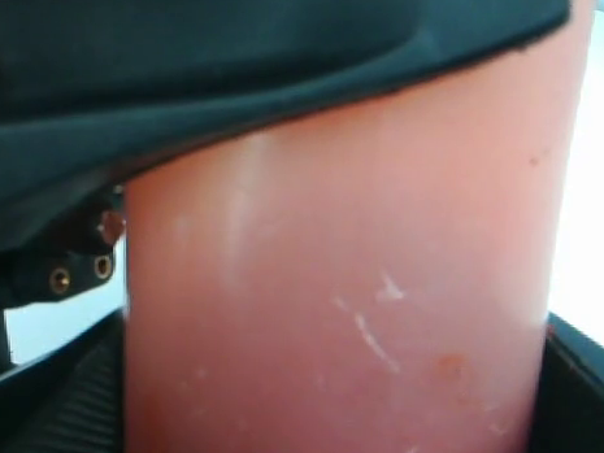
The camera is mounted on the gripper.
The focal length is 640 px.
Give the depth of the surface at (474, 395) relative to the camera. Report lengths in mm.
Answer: 84 millimeters
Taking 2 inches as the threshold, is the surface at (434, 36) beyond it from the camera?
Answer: Yes
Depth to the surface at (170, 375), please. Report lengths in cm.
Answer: 8.6 centimeters
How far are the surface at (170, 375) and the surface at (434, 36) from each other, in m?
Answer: 0.054 meters
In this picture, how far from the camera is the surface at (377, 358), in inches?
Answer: 3.1 inches
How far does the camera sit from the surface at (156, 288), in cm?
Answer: 8.6 centimeters
